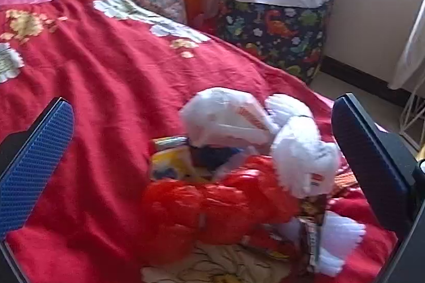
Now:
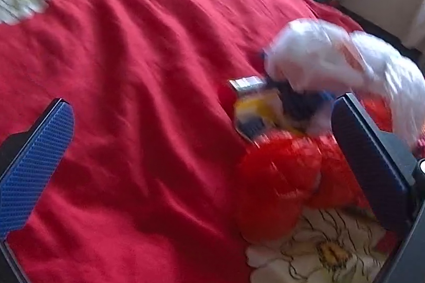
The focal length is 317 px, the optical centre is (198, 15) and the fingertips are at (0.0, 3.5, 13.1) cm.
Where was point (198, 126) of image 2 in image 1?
[122, 173]
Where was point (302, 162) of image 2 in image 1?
[182, 204]
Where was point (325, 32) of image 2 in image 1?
[225, 96]
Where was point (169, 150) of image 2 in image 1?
[94, 191]
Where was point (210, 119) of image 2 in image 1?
[131, 168]
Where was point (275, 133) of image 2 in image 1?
[170, 180]
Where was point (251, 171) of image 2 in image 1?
[146, 208]
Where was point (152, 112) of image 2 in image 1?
[86, 161]
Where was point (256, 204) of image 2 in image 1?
[150, 233]
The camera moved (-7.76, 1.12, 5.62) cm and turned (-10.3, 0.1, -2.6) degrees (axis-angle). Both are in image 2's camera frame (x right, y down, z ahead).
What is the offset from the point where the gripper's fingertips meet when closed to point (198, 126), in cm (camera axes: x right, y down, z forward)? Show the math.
Match in image 1: (122, 173)
Lens distortion: too large to triangulate
Estimated depth ≈ 22.8 cm
Right of the camera ≈ 0.0 cm
Down from the camera ≈ 8.3 cm
Offset = (right, down, depth) − fingertips = (0.0, 8.3, 22.8) − (0.0, 3.5, 13.1) = (0.0, 4.8, 9.7) cm
Would the fingertips close on that exact spot? no
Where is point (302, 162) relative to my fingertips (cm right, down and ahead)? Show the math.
Match in image 1: (182, 204)
Lens distortion: too large to triangulate
Estimated depth ≈ 16.2 cm
Right of the camera ≈ 6.0 cm
Down from the camera ≈ 8.5 cm
Offset = (right, down, depth) − fingertips = (6.0, 8.5, 16.2) − (0.0, 3.5, 13.1) = (6.0, 5.0, 3.1) cm
Would the fingertips close on that exact spot? no
